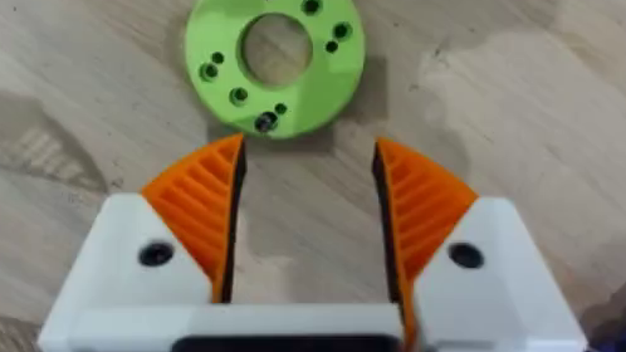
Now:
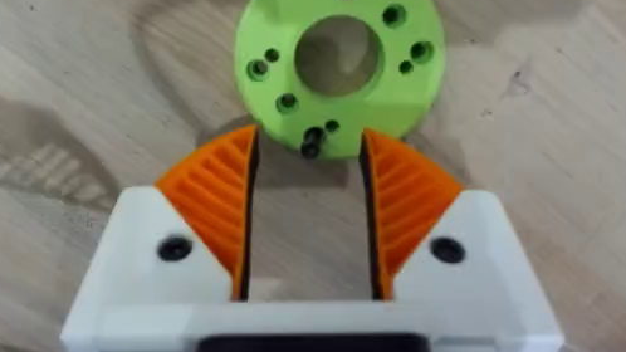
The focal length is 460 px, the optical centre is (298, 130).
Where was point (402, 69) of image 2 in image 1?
[329, 50]
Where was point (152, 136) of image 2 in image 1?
[123, 118]
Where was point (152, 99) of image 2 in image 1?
[121, 86]
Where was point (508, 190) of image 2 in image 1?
[438, 155]
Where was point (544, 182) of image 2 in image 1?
[469, 147]
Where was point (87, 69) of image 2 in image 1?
[64, 61]
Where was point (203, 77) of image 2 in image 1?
[164, 64]
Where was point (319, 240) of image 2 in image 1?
[274, 207]
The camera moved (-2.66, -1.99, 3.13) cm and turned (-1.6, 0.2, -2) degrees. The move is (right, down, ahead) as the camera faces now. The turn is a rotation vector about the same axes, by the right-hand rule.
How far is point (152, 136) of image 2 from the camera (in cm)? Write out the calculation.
Match in image 1: (123, 118)
Lens distortion: small
Without the rotation = (123, 118) rotated by (1.6, -0.2, 2) degrees = (122, 99)
Parallax in y = 99 − 136 = -37 px
Pixels from centre = 99 − 130 = -31 px
Depth = (focal length × move down − pixels from centre × move ahead) / parallax = (460 × (-1.99) − (-31) × 3.13) / (-37) = (-915.4 − (-97.03)) / (-37) = -818.37 / (-37) = 22.1 cm
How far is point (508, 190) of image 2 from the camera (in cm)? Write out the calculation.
Match in image 1: (438, 155)
Lens distortion: small
Without the rotation = (438, 155) rotated by (1.6, -0.2, 2) degrees = (435, 147)
Parallax in x = 435 − 508 = -73 px
Pixels from centre = 435 − 298 = 137 px
Depth = (focal length × move right − pixels from centre × move ahead) / parallax = (460 × (-2.66) − 137 × 3.13) / (-73) = (-1223.6 − 428.81) / (-73) = -1652.41 / (-73) = 22.6 cm
